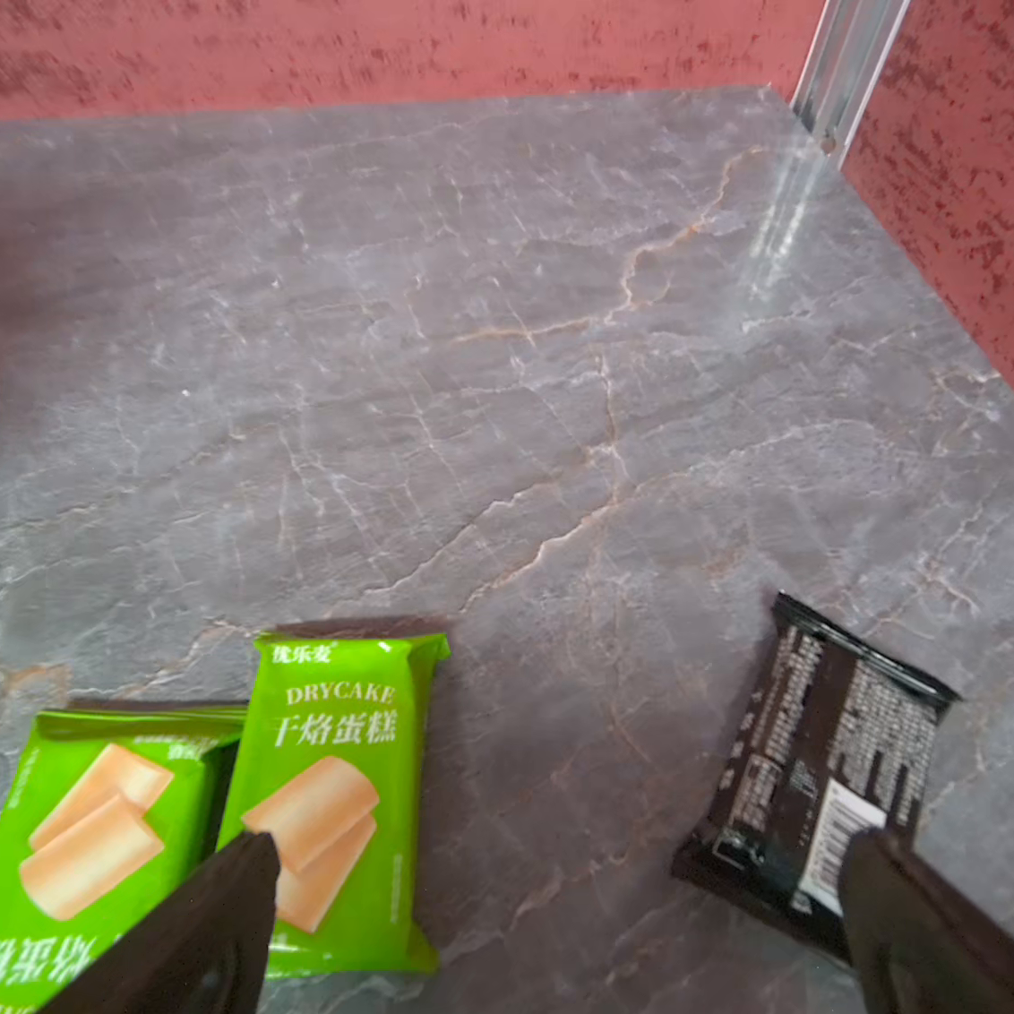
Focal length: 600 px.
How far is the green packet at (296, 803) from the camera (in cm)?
13.7
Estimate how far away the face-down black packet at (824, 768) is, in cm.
15.2
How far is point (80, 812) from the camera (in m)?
0.137
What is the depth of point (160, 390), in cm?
22.1
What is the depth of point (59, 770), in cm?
14.1
